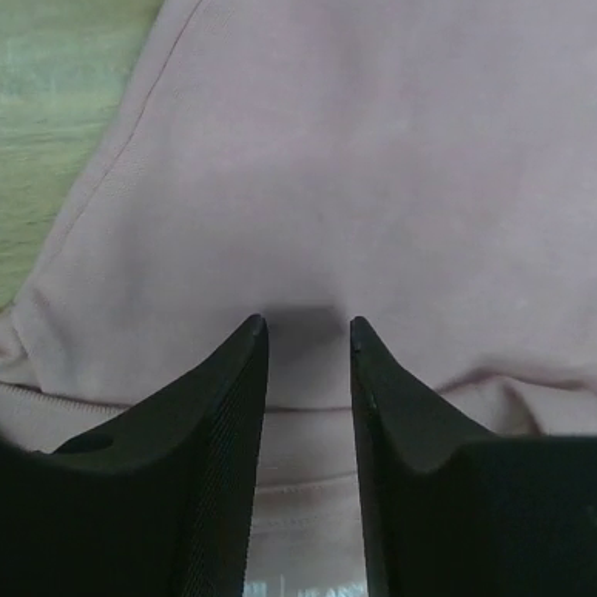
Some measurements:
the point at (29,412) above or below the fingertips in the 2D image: below
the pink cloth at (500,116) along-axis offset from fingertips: 4.2 centimetres
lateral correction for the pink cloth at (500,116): right
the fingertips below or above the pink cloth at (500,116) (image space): below
